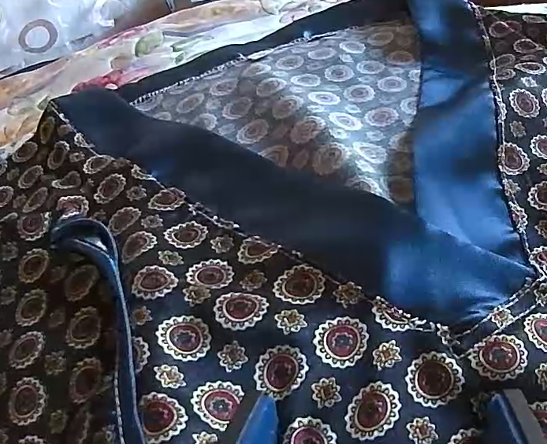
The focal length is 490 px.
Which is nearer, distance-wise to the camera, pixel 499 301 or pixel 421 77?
pixel 499 301

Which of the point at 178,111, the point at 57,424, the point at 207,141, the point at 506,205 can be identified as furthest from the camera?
the point at 178,111

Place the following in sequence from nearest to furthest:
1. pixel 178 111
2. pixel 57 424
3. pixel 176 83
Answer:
pixel 57 424, pixel 178 111, pixel 176 83

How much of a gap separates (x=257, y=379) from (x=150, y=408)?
31 millimetres

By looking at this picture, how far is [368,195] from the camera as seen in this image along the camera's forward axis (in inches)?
6.34

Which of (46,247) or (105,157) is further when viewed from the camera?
(105,157)

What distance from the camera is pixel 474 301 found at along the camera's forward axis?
131mm

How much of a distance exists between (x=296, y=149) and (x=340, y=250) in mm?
57

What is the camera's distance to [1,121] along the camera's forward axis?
0.955 meters

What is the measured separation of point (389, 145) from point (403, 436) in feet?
0.386

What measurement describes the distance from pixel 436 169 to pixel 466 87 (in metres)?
0.062

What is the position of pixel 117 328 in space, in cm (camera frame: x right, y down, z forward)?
(-4.8, 3.0, 13.9)

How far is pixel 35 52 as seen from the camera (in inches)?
64.77

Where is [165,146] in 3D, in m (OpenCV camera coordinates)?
(-0.049, -0.034, 0.212)

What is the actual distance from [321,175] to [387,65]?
10.3 centimetres

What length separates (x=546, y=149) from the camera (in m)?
0.172

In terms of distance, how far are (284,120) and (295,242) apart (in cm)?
7.2

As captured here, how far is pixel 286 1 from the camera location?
3.737 feet

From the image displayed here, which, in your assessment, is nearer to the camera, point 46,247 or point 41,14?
point 46,247

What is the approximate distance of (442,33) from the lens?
24.3 cm

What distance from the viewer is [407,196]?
162 millimetres

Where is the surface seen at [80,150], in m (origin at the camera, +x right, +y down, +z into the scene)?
(-0.094, -0.035, 0.219)

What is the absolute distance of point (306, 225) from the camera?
0.158 metres
